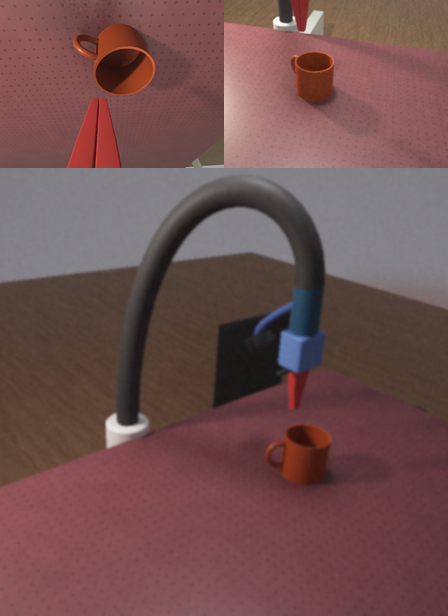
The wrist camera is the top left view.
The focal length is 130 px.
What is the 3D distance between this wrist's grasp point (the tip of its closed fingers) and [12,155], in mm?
672

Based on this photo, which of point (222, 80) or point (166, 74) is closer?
point (166, 74)

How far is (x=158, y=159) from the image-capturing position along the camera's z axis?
2.323ft

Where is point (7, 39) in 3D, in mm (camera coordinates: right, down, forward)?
(-184, -78, 228)

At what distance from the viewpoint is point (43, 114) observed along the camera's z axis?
38.0 centimetres

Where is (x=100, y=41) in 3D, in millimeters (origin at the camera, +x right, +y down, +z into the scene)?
(-18, -66, 203)

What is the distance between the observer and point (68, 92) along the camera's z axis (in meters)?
0.323

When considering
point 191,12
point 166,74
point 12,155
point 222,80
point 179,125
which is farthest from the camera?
point 12,155

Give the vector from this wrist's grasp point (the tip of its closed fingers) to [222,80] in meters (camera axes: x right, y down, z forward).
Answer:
(0.288, -0.027, 0.196)

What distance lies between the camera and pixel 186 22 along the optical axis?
0.742 feet

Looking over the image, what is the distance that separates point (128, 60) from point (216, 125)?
0.462m

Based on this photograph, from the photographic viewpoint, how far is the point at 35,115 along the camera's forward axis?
38.1 cm

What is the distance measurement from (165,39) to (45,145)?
56.3 cm

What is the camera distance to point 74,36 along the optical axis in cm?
23.1

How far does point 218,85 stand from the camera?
338 millimetres

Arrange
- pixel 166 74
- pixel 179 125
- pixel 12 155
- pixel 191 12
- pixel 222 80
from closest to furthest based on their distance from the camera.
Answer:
pixel 191 12 < pixel 166 74 < pixel 222 80 < pixel 179 125 < pixel 12 155

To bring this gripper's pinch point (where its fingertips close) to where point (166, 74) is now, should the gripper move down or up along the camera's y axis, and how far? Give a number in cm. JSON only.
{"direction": "up", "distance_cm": 3.9}

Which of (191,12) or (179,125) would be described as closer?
(191,12)

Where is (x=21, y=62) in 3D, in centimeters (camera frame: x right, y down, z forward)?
(-18.1, -4.3, 26.0)

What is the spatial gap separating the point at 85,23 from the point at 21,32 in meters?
0.111

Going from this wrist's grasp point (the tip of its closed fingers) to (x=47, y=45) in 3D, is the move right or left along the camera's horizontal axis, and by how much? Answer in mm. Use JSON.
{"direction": "left", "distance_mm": 106}

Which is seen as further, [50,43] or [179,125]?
[179,125]

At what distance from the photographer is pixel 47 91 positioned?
1.044ft

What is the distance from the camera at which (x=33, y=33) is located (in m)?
0.224

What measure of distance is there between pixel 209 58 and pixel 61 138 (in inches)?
20.15

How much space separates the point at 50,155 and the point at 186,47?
2.173ft

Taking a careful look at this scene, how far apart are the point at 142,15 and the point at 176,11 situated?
55 mm
